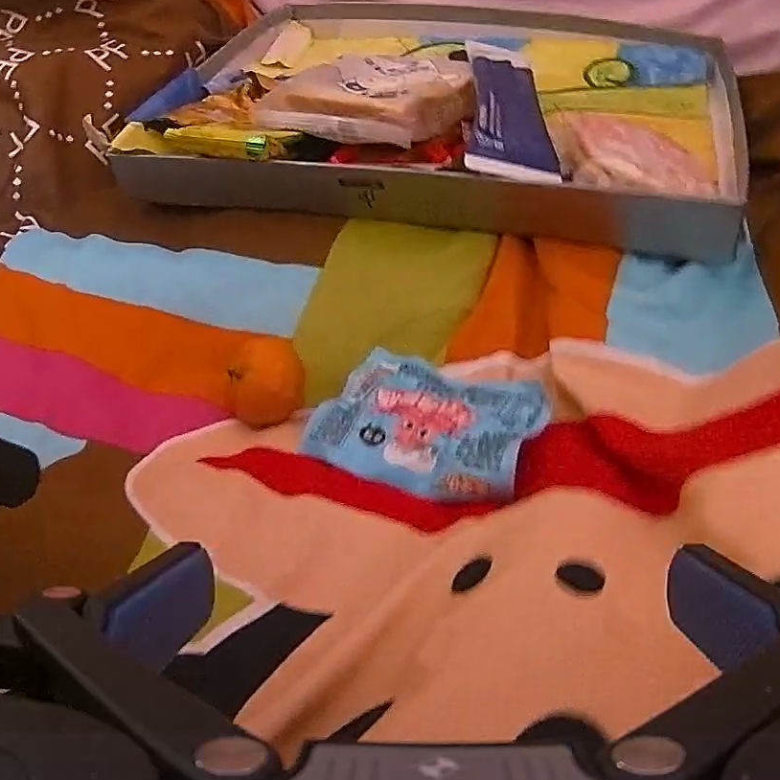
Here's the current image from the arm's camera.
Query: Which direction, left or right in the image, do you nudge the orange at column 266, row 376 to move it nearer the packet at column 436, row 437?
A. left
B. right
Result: B
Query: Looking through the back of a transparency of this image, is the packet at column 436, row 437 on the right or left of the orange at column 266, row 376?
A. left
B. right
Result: A
